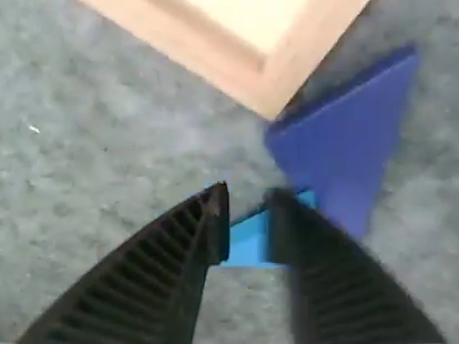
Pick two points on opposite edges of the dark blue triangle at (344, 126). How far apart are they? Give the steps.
Real size ≈ 2.7 cm
Edges: (296, 110), (395, 144)
Apparent size = √((395 - 296)² + (144 - 110)²) = 105 px
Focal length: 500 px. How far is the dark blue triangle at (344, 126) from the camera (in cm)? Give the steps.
Depth = focal length × real size / apparent size = 500 × 2.7 / 105 = 12.9 cm
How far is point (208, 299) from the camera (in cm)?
17.0
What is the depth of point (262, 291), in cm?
16.7
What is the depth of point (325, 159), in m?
0.136
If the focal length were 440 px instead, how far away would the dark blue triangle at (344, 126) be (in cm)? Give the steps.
Depth = focal length × real size / apparent size = 440 × 2.7 / 105 = 11.3 cm
